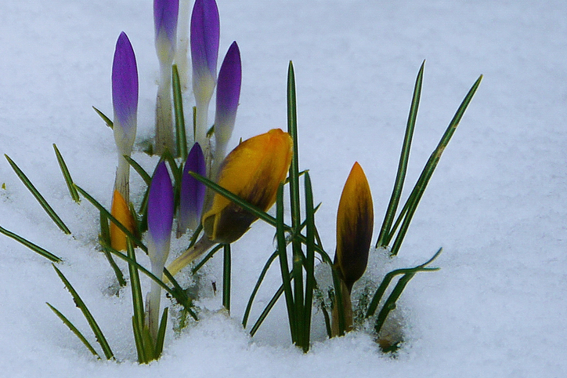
| distance from camera to the crocus petal at column 355, row 227 | 29 cm |
| distance from camera to the narrow green blade at column 401, row 163 | 31 cm |
| distance from camera to the crocus stem at column 185, row 25 | 38 cm |
| distance from camera to the purple and white bud at column 124, row 107 | 31 cm |
| true length of the crocus petal at column 355, row 227 | 3 cm |
